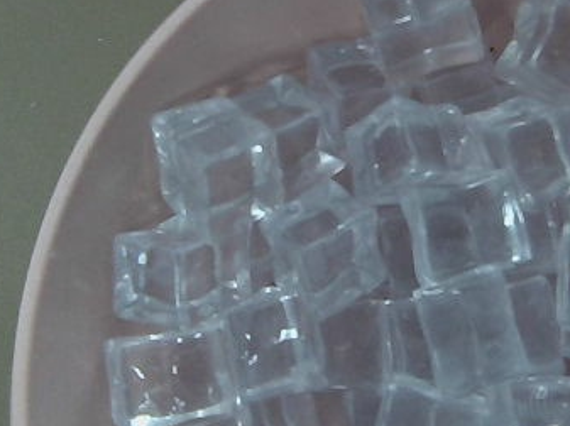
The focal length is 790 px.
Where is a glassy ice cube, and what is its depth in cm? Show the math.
Pixel: (169, 379)
Edge pixels: (110, 388), (229, 372)
Apparent size = √((229 − 110)² + (388 − 372)²) = 120 px
Actual size ≈ 2.6 cm
Distance = focal length × actual size / apparent size = 790 × 2.6 / 120 = 17.1 cm
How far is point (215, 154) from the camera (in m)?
0.172
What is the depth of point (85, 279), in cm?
16.4
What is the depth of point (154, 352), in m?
0.172
